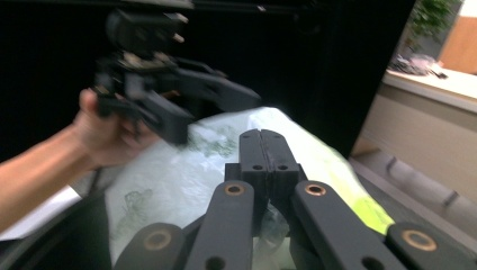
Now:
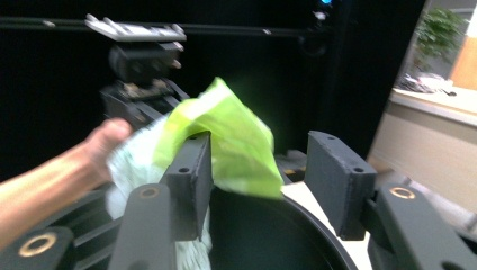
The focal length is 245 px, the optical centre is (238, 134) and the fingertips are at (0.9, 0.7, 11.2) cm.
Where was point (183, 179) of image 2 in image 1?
[232, 212]
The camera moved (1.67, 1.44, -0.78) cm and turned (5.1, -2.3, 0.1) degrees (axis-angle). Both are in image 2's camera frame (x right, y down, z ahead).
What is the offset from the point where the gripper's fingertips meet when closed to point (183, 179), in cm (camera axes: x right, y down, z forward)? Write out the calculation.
In image 1: (232, 212)
Lens distortion: small
With the camera's turn undone = (232, 212) rotated by (-5.1, 2.3, -0.1) degrees = (242, 237)
Parallax in x = 242 - 183 = 59 px
Pixels from centre = 242 - 238 = 4 px
Depth = (focal length * move right - pixels from centre * move ahead) / parallax = (245 * 1.67 - 4 * (-0.78)) / 59 = (409.15 - (-3.12)) / 59 = 412.27 / 59 = 7.0 cm
Right of the camera = (x - centre x) * depth / focal length = (183 - 238) * 7.0 / 245 = -1.6 cm
Down from the camera = (y - centre y) * depth / focal length = (179 - 134) * 7.0 / 245 = 1.3 cm
Offset = (right, down, depth) - fingertips = (-1.6, 1.3, 7.0) - (0.9, 0.7, 11.2) = (-2.5, 0.6, -4.2) cm
Between the fingers? maybe
